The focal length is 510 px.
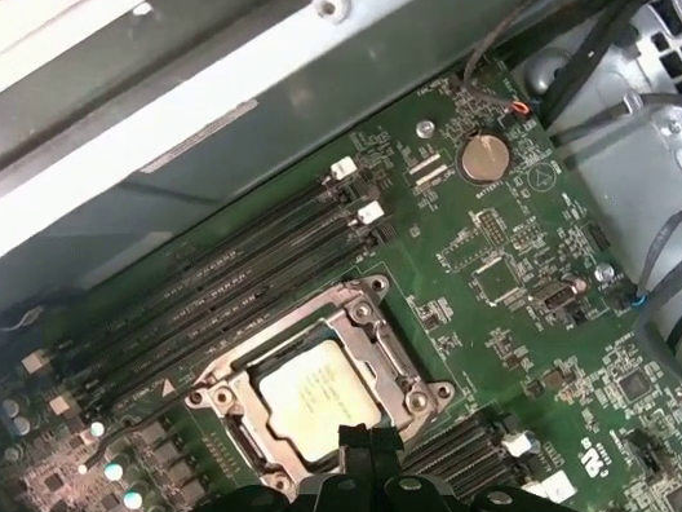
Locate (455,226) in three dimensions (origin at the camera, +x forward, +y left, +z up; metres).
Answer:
(0.226, -0.051, 0.013)

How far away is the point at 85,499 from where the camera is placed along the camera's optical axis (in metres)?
0.230

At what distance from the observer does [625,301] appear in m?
0.215

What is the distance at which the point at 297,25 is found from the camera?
0.237 ft

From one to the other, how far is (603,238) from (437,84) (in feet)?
0.327

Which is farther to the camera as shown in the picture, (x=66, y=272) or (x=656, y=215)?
(x=656, y=215)

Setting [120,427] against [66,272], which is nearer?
[66,272]

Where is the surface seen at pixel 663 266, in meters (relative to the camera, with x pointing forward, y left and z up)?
(0.242, -0.154, -0.005)

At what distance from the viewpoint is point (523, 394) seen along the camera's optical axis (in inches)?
9.14

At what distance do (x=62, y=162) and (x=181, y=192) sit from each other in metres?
0.084

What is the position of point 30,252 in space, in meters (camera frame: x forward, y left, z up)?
(0.138, 0.085, 0.001)

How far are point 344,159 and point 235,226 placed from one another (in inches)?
2.25

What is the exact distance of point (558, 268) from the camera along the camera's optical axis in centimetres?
22.9

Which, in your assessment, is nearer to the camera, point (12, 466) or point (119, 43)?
point (119, 43)

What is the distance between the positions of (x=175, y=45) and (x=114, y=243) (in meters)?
0.128

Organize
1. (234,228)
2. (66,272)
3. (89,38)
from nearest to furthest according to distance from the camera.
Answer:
1. (89,38)
2. (66,272)
3. (234,228)

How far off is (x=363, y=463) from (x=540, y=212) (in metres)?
0.147

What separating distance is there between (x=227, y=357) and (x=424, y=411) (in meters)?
0.090

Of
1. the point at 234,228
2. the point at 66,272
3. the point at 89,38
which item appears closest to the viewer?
the point at 89,38

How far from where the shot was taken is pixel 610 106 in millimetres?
241

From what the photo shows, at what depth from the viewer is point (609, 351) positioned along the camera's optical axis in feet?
0.760

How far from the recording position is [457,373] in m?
0.231

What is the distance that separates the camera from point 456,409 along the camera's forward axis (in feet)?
0.762
